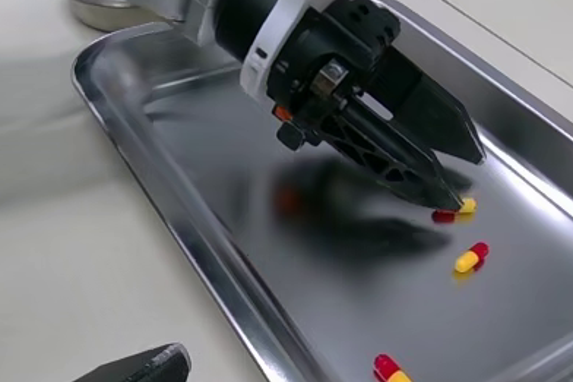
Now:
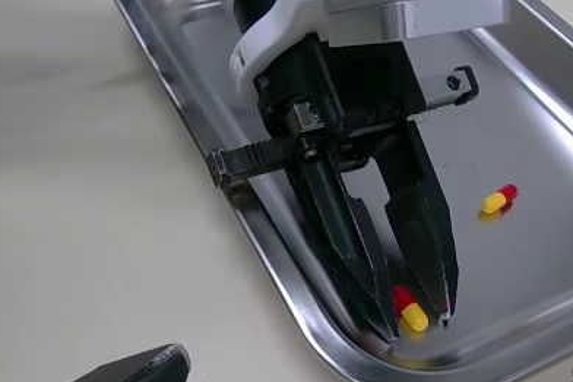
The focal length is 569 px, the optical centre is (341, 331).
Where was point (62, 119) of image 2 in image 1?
[26, 206]
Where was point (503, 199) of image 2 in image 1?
[475, 257]
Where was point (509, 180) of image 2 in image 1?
[479, 239]
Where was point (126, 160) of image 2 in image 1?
[94, 244]
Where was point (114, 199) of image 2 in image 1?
[83, 285]
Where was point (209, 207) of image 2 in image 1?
[182, 286]
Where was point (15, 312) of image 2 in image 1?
out of view
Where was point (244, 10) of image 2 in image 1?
moved
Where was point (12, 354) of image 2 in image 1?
out of view
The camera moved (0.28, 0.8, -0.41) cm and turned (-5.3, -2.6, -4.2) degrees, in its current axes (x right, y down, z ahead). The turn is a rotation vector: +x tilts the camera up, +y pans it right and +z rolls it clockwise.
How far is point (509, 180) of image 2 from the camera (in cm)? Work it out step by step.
In image 1: (479, 239)
Lens distortion: small
Without the rotation = (479, 239) rotated by (5.3, 2.6, 4.2) degrees = (518, 194)
Disparity in y = 194 - 180 = 14 px
Pixels from centre = 194 - 331 = -137 px
Depth = (focal length * move down - pixels from centre * move ahead) / disparity = (569 * 0.8 - (-137) * (-0.41)) / 14 = (455.2 - 56.17) / 14 = 399.03 / 14 = 28.5 cm
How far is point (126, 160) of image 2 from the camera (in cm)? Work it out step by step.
In image 1: (94, 244)
Lens distortion: small
Without the rotation = (94, 244) rotated by (5.3, 2.6, 4.2) degrees = (128, 174)
Disparity in y = 174 - 160 = 14 px
Pixels from centre = 174 - 331 = -157 px
Depth = (focal length * move down - pixels from centre * move ahead) / disparity = (569 * 0.8 - (-157) * (-0.41)) / 14 = (455.2 - 64.37) / 14 = 390.83 / 14 = 27.9 cm
